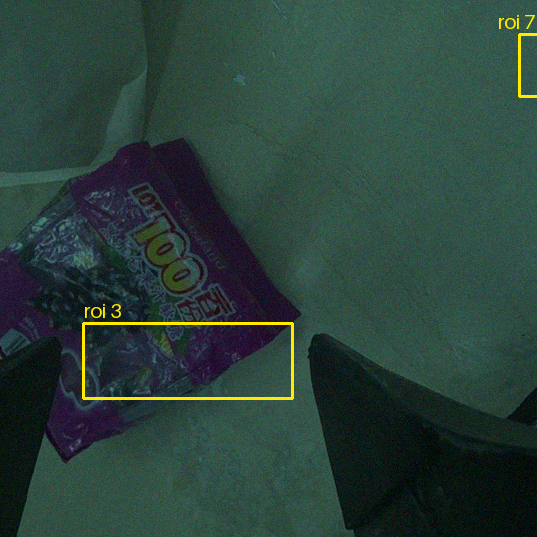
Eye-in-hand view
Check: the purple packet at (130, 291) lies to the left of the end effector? yep
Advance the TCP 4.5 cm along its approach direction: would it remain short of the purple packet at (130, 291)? yep
